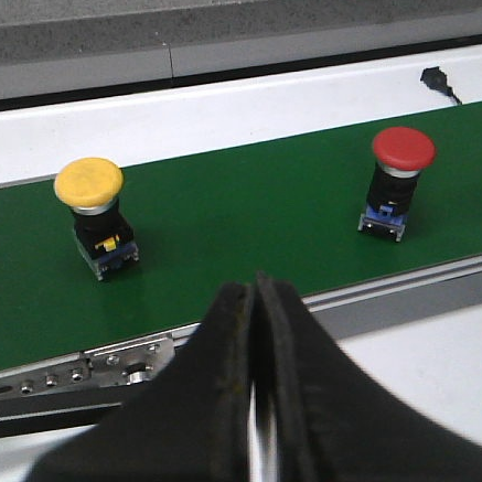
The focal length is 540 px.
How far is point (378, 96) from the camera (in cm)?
60.8
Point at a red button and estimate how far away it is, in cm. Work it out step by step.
Location: (403, 148)
Endpoints: (373, 148), (435, 148)
Apparent size = 435 - 373 = 62 px
True size: about 3.7 cm
Depth = focal length * true size / apparent size = 540 * 3.7 / 62 = 32.2 cm
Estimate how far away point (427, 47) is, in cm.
66.3
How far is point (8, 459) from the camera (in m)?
0.347
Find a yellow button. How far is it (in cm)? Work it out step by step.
Location: (89, 181)
Endpoints: (54, 182), (121, 182)
Apparent size = 121 - 54 = 67 px
True size: about 3.7 cm
Depth = focal length * true size / apparent size = 540 * 3.7 / 67 = 29.8 cm
